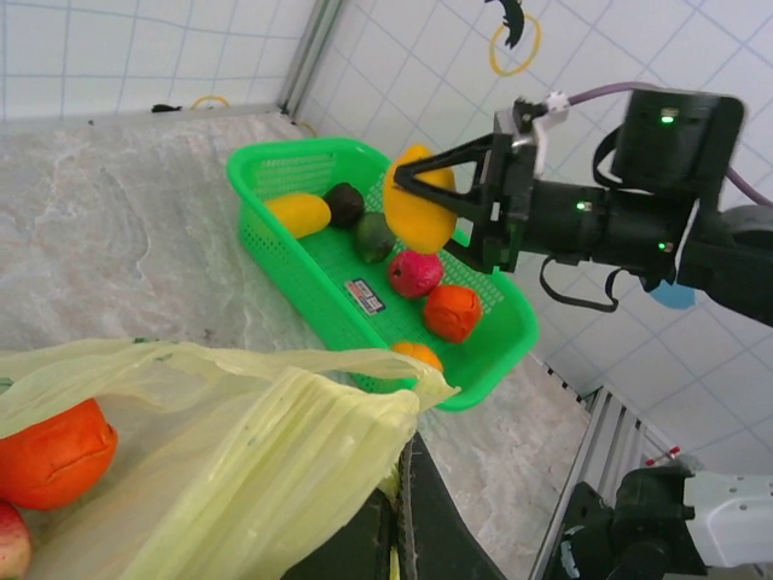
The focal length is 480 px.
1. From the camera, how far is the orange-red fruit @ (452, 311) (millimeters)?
581 mm
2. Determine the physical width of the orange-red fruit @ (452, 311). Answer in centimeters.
7.1 cm
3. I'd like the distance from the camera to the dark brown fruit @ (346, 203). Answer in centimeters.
63.6 cm
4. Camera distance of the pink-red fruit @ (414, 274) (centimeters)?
60.1 cm
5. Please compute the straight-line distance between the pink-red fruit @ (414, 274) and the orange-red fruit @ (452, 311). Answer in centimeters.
6.6 cm
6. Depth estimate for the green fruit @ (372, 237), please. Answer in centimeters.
62.1 cm
